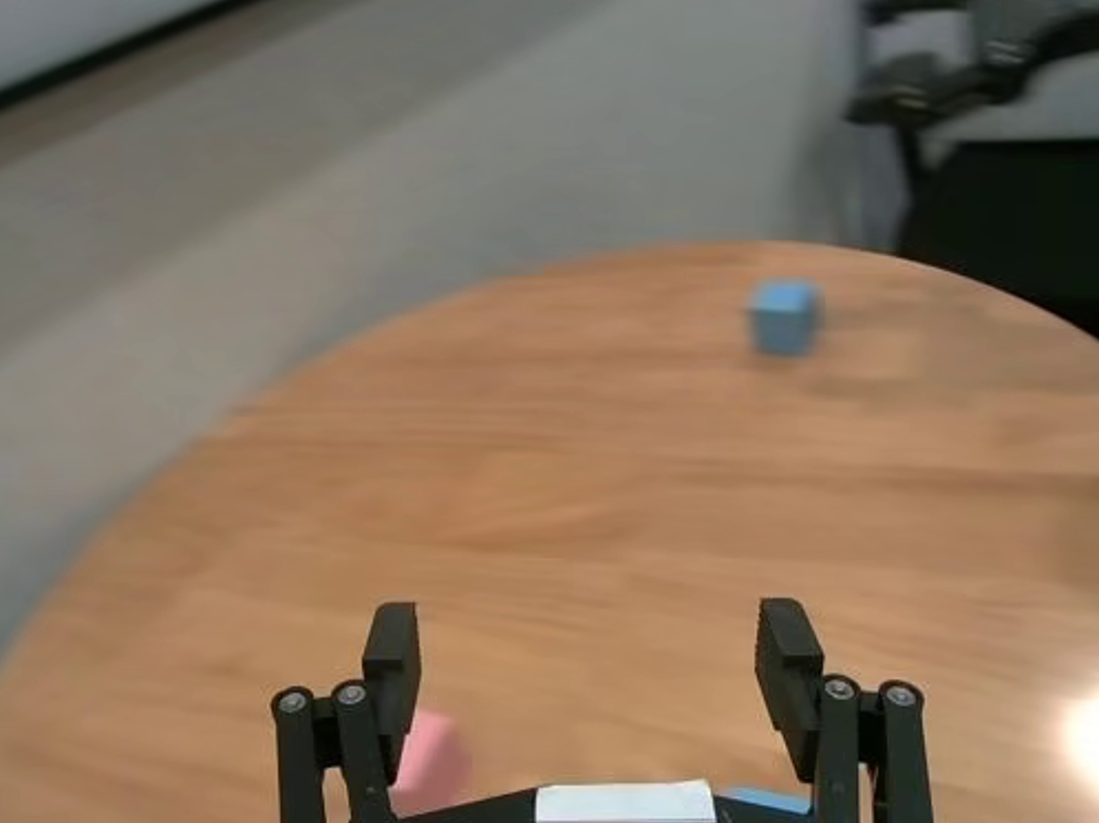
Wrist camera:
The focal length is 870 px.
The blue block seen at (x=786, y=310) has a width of 37 mm.
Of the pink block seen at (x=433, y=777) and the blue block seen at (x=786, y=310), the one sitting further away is the blue block.
